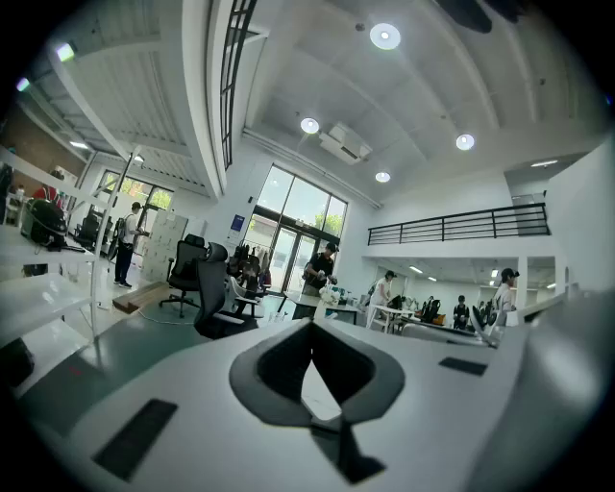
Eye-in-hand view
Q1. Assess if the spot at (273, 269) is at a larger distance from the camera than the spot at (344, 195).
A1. nope

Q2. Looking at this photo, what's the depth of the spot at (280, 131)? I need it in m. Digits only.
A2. 4.40

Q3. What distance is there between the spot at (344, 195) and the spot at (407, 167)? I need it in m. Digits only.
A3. 2.79

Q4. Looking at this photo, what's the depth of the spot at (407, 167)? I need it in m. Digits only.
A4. 4.58

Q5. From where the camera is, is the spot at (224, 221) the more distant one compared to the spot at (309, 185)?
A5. nope

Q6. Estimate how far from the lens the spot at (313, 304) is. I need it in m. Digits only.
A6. 1.90

